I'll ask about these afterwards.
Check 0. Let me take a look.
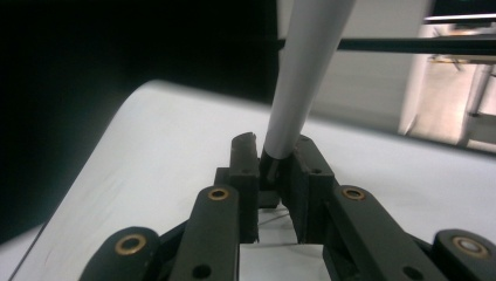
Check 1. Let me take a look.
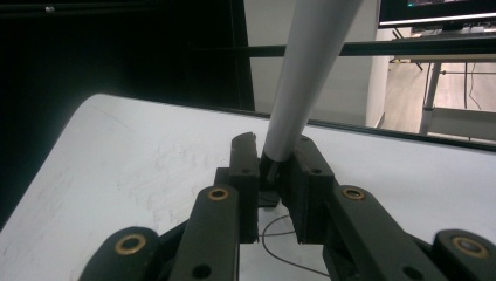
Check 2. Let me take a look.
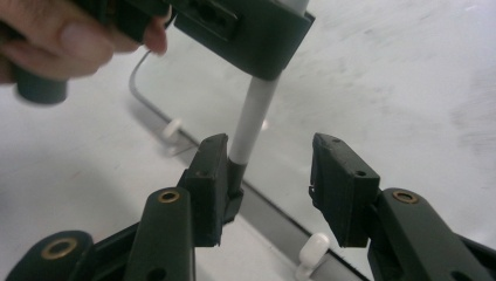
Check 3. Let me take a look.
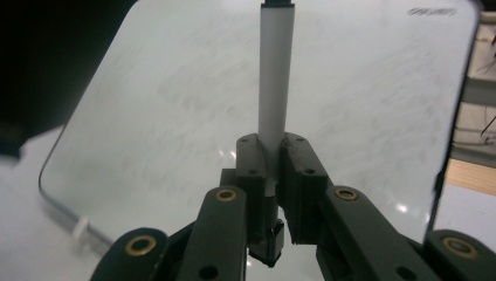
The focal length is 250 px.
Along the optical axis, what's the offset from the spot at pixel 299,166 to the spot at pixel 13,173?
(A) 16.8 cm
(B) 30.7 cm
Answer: B
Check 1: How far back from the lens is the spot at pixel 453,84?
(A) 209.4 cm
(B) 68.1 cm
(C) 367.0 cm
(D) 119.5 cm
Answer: A
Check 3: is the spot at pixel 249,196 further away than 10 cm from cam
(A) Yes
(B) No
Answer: B
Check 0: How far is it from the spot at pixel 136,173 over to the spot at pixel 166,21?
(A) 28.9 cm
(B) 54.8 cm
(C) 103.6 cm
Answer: C
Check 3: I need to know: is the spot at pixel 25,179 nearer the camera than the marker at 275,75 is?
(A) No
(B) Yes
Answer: A
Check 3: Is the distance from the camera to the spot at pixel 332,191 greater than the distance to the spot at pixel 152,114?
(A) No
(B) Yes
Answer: A
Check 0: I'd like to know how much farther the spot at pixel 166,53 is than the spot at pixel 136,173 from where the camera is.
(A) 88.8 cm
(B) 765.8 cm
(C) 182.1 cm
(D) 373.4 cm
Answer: A
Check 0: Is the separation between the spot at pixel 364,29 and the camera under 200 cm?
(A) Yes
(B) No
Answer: A
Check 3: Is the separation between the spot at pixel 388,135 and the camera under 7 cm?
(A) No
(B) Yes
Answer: A
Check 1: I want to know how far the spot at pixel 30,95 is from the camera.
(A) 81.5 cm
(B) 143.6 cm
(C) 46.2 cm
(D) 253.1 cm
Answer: A
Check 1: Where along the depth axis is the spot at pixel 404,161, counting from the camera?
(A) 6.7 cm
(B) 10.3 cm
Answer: B
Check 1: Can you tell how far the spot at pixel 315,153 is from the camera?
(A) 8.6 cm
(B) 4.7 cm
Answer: A
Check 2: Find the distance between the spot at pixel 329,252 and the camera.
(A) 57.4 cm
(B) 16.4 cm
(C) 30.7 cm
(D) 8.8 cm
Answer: B
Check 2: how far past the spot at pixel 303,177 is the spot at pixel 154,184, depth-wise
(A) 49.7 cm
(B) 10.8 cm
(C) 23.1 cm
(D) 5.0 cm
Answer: D
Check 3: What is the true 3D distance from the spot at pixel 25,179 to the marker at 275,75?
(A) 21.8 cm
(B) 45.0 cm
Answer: B
